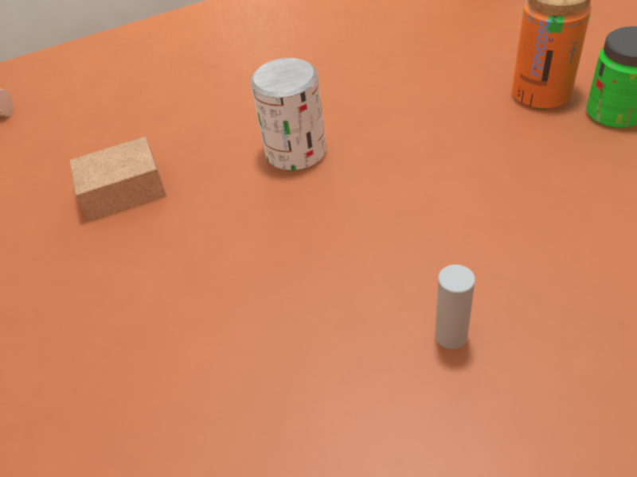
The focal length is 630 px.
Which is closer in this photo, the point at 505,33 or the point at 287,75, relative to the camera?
the point at 287,75

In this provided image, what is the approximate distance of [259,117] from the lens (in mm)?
696

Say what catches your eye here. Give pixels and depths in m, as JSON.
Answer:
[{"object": "box", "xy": [116, 178], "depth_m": 0.695}, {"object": "can", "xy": [289, 113], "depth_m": 0.672}, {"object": "cylinder", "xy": [454, 305], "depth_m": 0.504}]

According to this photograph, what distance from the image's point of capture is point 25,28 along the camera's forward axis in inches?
46.29

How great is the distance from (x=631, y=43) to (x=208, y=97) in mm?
524

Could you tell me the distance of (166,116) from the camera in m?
0.84

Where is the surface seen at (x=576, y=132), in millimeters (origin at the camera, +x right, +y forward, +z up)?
(303, 733, 125)

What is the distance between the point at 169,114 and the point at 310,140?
0.24 m

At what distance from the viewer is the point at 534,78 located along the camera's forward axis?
73.7cm

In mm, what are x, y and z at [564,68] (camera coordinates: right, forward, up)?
(284, 721, 196)

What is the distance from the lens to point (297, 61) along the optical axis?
2.277ft

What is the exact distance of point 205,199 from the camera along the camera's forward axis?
0.72 m

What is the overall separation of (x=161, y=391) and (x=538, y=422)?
12.55 inches

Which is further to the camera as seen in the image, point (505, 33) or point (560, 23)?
point (505, 33)

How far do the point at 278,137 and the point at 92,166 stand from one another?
0.22 m

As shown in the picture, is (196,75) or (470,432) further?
(196,75)

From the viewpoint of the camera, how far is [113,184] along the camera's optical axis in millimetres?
692

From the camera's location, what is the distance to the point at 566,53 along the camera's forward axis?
70.6 centimetres
